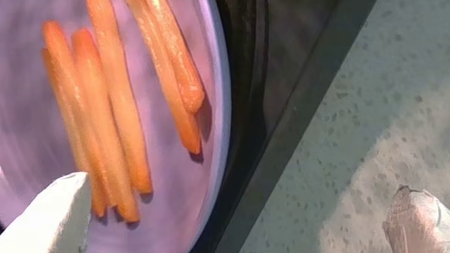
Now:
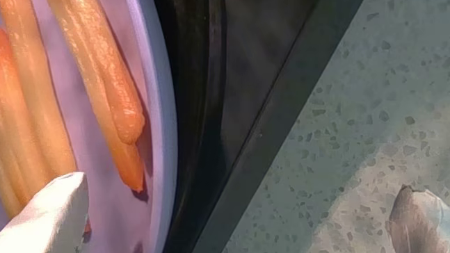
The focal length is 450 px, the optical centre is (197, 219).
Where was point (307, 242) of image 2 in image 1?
[332, 207]
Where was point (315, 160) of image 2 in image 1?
[339, 136]
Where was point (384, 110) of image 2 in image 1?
[397, 91]
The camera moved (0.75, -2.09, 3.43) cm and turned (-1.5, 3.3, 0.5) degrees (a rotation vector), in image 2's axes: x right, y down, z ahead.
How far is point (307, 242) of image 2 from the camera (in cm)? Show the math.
Same point in image 1: (332, 207)
Lens distortion: small
Without the rotation = (332, 207) rotated by (1.5, -3.3, -0.5) degrees = (304, 194)
Disparity in y = 194 - 242 = -48 px
Pixels from centre = 194 - 219 = -25 px
Depth = (focal length * move down - pixels from centre * move ahead) / disparity = (450 * (-2.09) - (-25) * 3.43) / (-48) = (-940.5 - (-85.75)) / (-48) = -854.75 / (-48) = 17.8 cm
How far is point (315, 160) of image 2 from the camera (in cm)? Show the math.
Same point in image 1: (339, 136)
Lens distortion: small
Without the rotation = (339, 136) rotated by (1.5, -3.3, -0.5) degrees = (311, 124)
Disparity in y = 124 - 160 = -36 px
Pixels from centre = 124 - 219 = -95 px
Depth = (focal length * move down - pixels from centre * move ahead) / disparity = (450 * (-2.09) - (-95) * 3.43) / (-36) = (-940.5 - (-325.85)) / (-36) = -614.65 / (-36) = 17.1 cm
